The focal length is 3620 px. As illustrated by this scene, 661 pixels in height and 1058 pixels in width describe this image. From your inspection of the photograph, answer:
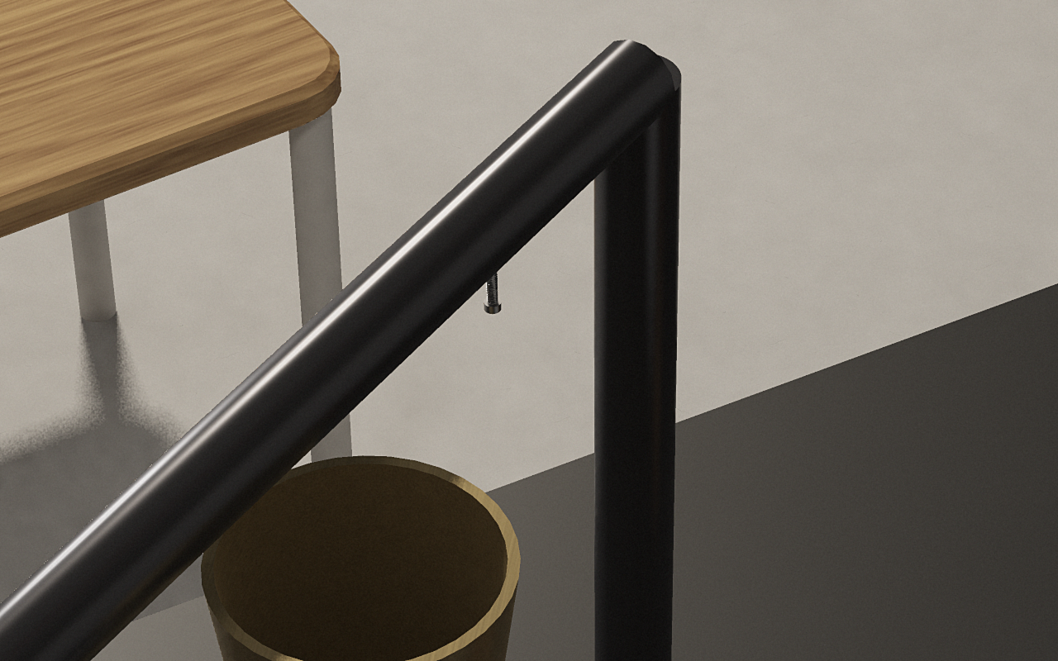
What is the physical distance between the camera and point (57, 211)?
2185mm

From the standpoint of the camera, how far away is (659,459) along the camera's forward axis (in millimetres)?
1052

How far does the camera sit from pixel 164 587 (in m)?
0.83

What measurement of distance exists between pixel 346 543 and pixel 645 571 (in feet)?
0.67

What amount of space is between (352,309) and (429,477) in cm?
4.6

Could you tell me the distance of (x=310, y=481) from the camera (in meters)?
0.88

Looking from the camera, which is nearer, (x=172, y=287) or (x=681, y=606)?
(x=681, y=606)

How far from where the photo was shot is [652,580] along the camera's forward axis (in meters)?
1.08

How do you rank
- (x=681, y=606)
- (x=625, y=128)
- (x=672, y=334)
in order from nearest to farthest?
1. (x=625, y=128)
2. (x=672, y=334)
3. (x=681, y=606)

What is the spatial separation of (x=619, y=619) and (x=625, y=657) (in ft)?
0.05

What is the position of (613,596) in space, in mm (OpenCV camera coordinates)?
(25, 80, 1087)

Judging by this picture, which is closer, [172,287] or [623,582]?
[623,582]

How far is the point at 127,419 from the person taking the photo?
2.70 m

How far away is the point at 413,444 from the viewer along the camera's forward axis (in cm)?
267.8

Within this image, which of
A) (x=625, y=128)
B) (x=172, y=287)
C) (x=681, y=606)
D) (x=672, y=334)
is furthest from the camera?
(x=172, y=287)

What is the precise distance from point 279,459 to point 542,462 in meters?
1.81

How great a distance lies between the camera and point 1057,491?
1301 millimetres

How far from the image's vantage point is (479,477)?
2650 millimetres

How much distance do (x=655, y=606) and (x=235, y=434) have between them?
0.27m

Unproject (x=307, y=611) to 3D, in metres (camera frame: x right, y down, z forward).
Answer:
(-0.055, 0.070, 0.898)

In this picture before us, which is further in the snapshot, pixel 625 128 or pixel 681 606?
pixel 681 606

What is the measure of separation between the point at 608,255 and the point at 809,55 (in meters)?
2.07

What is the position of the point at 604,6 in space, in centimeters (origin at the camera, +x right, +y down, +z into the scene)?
(6.5, -27.8, 310.9)
